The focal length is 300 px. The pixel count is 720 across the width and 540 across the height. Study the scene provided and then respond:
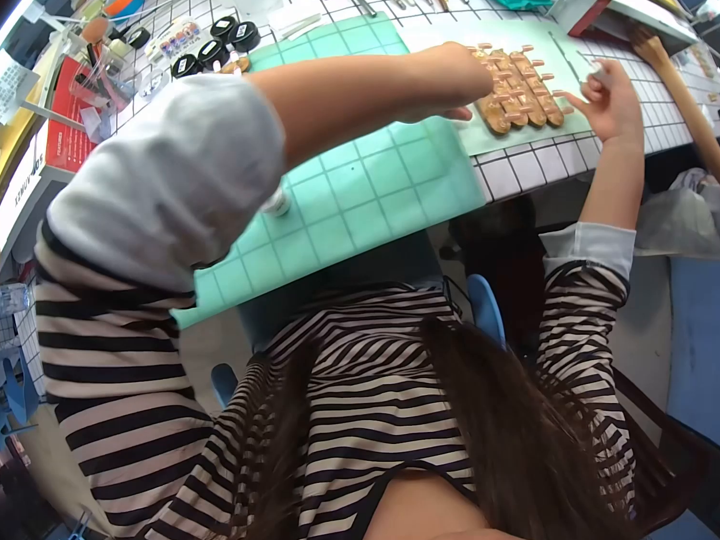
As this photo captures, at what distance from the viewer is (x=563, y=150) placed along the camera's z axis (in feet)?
0.933

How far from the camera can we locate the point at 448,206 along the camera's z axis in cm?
29.3

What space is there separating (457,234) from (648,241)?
1.976ft

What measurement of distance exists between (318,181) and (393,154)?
0.268 feet

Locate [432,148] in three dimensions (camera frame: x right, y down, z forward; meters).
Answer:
(0.074, -0.129, 0.290)

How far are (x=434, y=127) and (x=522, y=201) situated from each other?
62.8 centimetres

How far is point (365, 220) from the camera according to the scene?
0.296 m

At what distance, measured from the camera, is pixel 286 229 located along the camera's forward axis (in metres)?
0.299

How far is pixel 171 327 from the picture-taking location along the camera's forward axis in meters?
0.164

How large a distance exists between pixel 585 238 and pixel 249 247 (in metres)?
0.366

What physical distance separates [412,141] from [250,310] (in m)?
0.409

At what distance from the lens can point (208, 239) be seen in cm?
13.8

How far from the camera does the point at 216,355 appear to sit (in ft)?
3.579

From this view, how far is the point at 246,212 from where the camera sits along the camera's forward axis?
14.4cm

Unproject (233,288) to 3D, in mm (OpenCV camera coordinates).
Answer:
(-137, 19, 301)

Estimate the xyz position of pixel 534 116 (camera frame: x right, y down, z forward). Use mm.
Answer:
(203, -187, 274)

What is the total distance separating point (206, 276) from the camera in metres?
0.302
